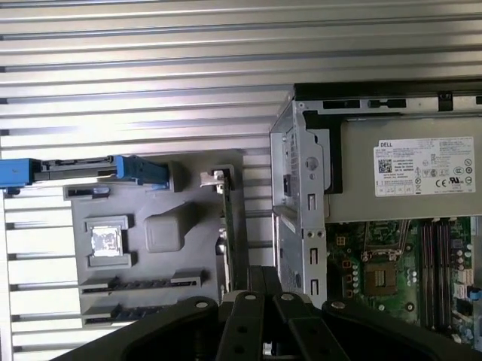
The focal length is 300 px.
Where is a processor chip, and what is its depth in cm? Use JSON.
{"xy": [106, 240], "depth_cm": 36.0}
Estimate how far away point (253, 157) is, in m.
0.378
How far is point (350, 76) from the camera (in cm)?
37.5
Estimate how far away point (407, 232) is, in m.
0.353
